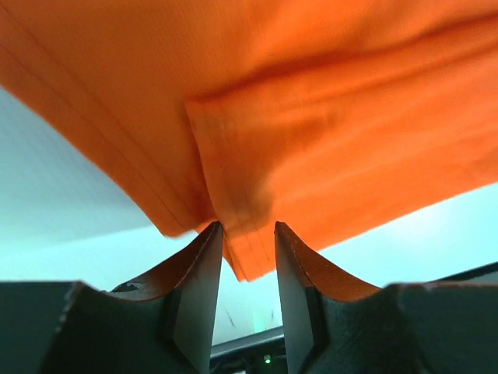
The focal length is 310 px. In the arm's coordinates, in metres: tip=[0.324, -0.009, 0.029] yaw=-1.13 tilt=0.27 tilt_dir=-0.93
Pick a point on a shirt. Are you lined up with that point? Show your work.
Shirt: at (311, 117)
Spot straight below the gripper: (247, 227)
Error right in the image ≈ 0.026 m
Error up in the image ≈ 0.057 m
Image right, in the arm's axes = (cos(yaw), sin(yaw)) = (cos(-1.13), sin(-1.13)) = (0.427, -0.904)
Image up, in the arm's axes = (-sin(yaw), cos(yaw)) = (0.904, 0.427)
Move = error right × image right + error up × image up = 0.026 × (0.427, -0.904) + 0.057 × (0.904, 0.427) = (0.063, 0.001) m
New position = tip + move = (0.324, -0.009) + (0.063, 0.001) = (0.387, -0.008) m
Distance to move = √(0.063² + 0.001²) = 0.063 m
Lined up (within 0.02 m)? 0.063 ≥ 0.02, so no
